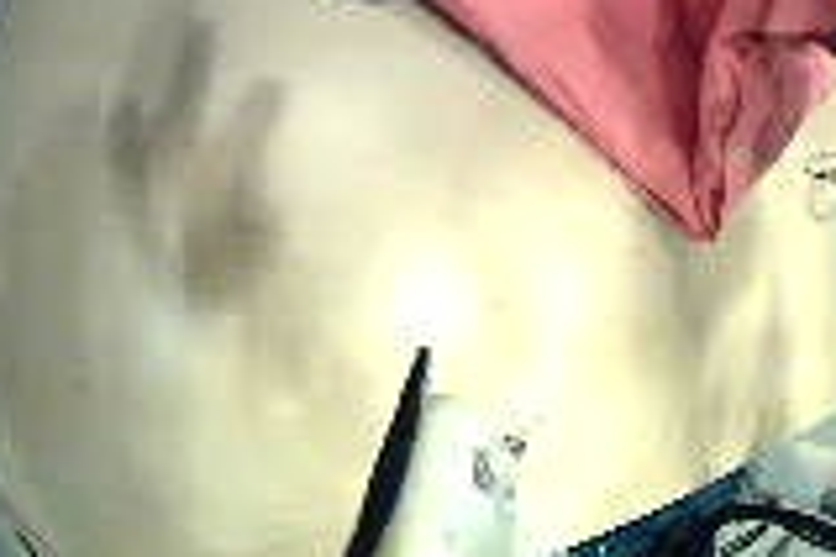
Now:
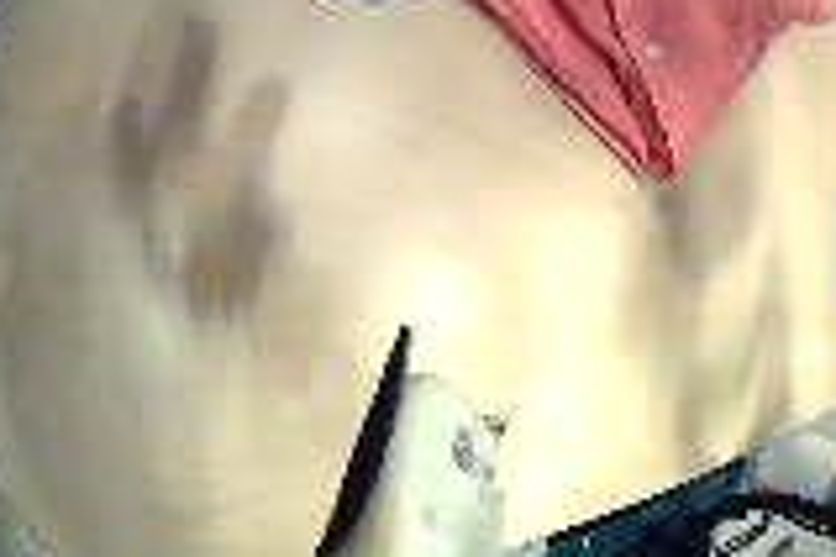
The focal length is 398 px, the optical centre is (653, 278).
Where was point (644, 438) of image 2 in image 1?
[652, 455]
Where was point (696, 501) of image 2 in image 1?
[699, 508]
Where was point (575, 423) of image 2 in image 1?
[590, 445]
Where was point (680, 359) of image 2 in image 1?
[685, 380]
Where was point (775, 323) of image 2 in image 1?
[774, 338]
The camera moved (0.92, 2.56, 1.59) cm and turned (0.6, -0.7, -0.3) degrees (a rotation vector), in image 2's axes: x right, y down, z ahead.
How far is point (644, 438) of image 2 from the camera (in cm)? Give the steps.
Same point in image 1: (652, 455)
Lens distortion: too large to triangulate
Depth by eye ≈ 30.3 cm
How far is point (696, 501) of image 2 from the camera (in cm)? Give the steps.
Same point in image 1: (699, 508)
Lens distortion: too large to triangulate
Depth by eye ≈ 45.7 cm
